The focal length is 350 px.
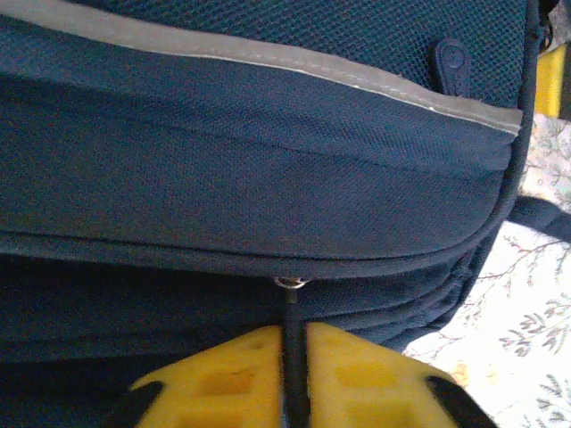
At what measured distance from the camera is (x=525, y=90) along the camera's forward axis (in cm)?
12.4

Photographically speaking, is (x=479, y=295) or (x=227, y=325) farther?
(x=479, y=295)

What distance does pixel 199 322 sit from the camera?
0.098m

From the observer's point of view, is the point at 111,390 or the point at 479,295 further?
the point at 479,295

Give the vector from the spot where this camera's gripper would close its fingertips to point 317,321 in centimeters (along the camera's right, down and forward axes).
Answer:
(0.7, -0.1, 1.5)

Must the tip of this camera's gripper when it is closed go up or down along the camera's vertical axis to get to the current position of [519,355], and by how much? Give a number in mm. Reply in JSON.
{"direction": "down", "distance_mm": 59}

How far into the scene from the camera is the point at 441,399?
0.057m

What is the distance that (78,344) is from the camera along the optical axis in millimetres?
89

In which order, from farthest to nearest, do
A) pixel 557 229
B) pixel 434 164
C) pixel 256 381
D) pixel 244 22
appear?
1. pixel 557 229
2. pixel 434 164
3. pixel 244 22
4. pixel 256 381

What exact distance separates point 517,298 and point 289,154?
0.219m

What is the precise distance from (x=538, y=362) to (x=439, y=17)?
0.777 feet

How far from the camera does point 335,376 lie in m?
0.066

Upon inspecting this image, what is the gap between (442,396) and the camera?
0.058 m

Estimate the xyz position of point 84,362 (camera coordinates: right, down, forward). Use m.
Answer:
(-0.056, 0.040, 0.094)

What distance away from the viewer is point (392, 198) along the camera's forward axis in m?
0.109

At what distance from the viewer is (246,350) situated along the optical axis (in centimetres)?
7.6

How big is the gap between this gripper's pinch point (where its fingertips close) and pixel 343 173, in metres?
0.050

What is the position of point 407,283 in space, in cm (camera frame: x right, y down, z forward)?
(4.0, 2.4, 11.8)

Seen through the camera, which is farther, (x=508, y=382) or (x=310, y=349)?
(x=508, y=382)

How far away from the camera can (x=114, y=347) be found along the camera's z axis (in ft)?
0.302

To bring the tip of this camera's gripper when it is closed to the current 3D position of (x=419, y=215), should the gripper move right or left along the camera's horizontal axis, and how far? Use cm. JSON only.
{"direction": "right", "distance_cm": 4.0}

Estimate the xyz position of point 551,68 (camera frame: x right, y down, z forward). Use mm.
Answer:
(131, -73, 171)

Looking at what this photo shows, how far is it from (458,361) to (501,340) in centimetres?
4.0

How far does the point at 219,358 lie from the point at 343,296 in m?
0.048

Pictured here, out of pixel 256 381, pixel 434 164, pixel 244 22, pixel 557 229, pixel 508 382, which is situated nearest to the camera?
pixel 256 381

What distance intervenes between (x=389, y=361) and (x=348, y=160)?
58mm

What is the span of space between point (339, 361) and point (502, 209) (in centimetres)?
9.0
